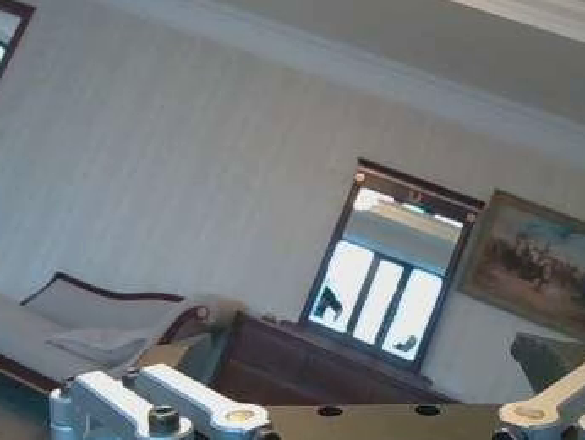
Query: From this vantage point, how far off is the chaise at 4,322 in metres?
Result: The camera is 3.22 m from the chaise at 4,322.
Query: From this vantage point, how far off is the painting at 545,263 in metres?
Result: The camera is 3.51 m from the painting at 545,263.
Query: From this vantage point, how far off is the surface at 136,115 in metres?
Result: The camera is 4.03 m from the surface at 136,115.
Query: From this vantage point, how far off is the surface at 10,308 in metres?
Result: The camera is 3.56 m from the surface at 10,308.
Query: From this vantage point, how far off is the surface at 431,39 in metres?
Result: The camera is 3.31 m from the surface at 431,39.
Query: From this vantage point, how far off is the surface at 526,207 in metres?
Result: The camera is 3.57 m from the surface at 526,207.
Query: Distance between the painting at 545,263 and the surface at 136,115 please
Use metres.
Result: Approximately 2.50 m.
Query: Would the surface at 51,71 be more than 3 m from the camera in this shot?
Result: yes
